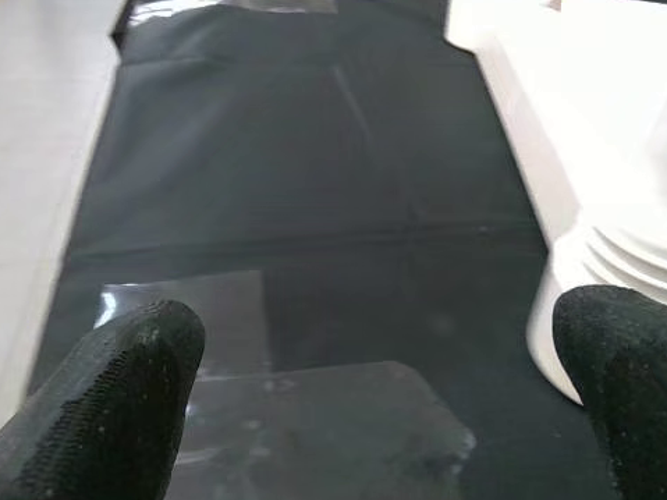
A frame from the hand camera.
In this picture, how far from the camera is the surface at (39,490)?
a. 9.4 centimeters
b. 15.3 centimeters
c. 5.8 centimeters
c
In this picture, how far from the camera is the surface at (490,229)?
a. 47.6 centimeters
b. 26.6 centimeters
b
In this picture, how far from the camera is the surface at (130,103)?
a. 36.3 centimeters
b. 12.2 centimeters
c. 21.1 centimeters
a
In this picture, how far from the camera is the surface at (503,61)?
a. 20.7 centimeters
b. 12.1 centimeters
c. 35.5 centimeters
c
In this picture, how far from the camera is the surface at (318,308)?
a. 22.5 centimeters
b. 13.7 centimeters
a
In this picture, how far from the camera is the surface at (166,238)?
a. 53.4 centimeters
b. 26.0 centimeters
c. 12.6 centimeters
b
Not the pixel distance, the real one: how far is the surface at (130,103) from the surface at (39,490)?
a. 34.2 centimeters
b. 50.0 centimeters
a
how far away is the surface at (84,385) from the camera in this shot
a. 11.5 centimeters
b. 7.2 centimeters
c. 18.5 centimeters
b
